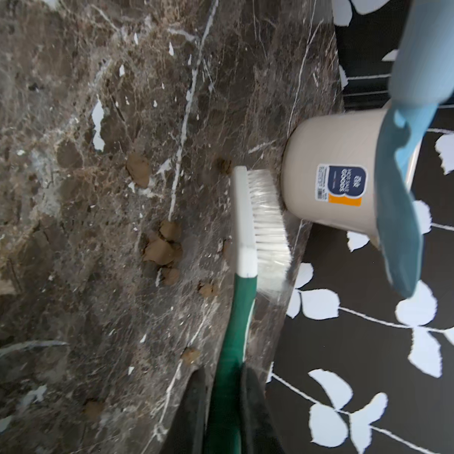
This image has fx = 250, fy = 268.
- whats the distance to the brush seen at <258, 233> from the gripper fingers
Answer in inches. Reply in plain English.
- Straight-line range from the fingertips to the brush seen at <258, 233>: 2.6 inches.
